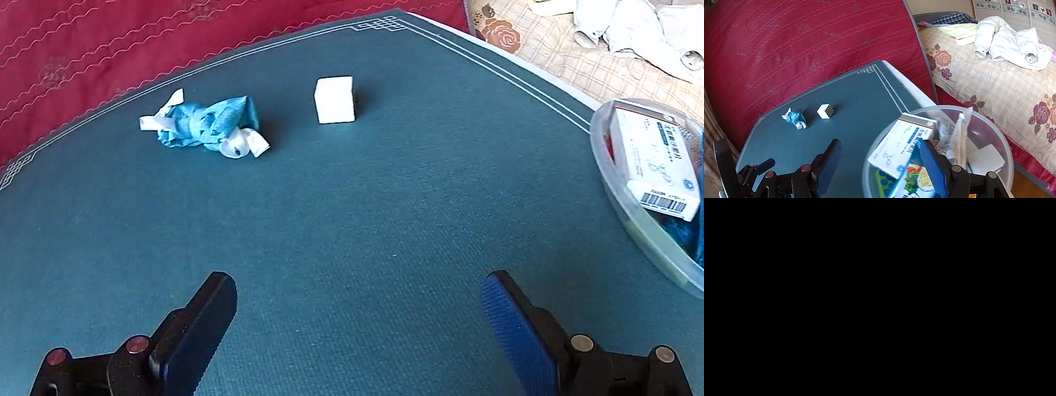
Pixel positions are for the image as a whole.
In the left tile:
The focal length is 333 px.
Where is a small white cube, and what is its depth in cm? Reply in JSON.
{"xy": [335, 99], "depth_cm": 27.1}
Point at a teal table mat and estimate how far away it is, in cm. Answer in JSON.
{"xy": [359, 213], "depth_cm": 21.1}
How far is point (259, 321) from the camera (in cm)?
16.0
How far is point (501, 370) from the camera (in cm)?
13.0
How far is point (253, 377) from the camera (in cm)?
13.7
